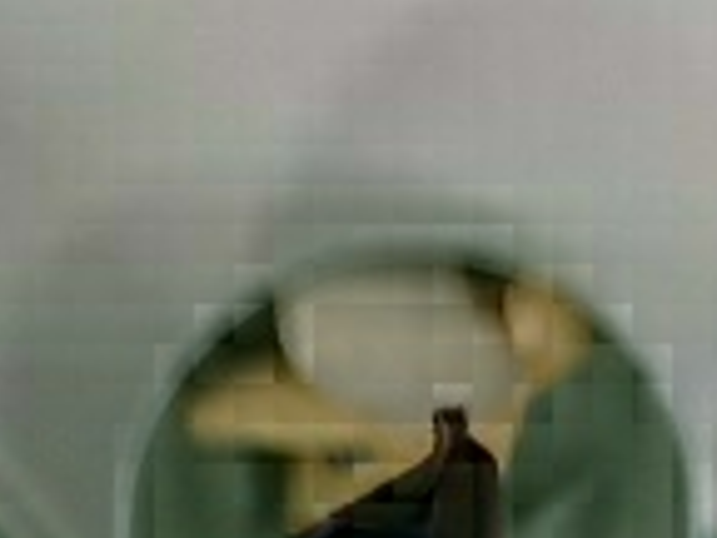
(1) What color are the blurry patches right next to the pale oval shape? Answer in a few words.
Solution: Yellowish tan
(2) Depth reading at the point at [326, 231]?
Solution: 37.3 cm.
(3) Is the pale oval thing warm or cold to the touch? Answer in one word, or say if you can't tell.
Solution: Unknown
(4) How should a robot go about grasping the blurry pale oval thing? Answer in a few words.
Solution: Get a clearer view, then grip gently
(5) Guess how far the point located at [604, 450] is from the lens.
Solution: 35.5 cm.
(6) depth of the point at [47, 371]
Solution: 38.5 cm.
